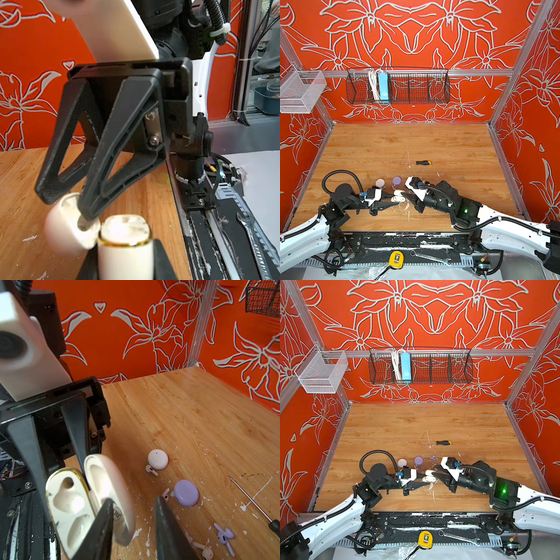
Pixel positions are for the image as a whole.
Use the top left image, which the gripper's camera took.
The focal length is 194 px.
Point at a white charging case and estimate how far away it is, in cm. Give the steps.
Position in the image: (124, 279)
Opposite edges: (99, 267), (154, 266)
Apparent size = √((154 − 99)² + (267 − 266)²) = 55 px
Actual size ≈ 2.0 cm
Distance = focal length × actual size ÷ apparent size = 194 × 2.0 ÷ 55 = 7.1 cm
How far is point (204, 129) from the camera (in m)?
0.382
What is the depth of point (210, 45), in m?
0.232
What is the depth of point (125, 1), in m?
0.107
